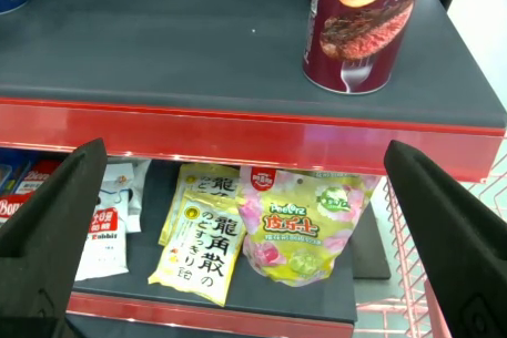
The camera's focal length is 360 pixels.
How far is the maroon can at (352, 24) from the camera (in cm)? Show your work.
Physical size ≈ 5.9 cm
Endpoints: (310, 20), (403, 31)
Size in the image = √((403 - 310)² + (31 - 20)²) = 94 px
Distance = focal length · physical size / size in the image = 360 · 5.9 / 94 = 22.6 cm
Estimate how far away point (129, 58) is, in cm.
31.0
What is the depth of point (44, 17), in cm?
37.3
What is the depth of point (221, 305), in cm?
57.0
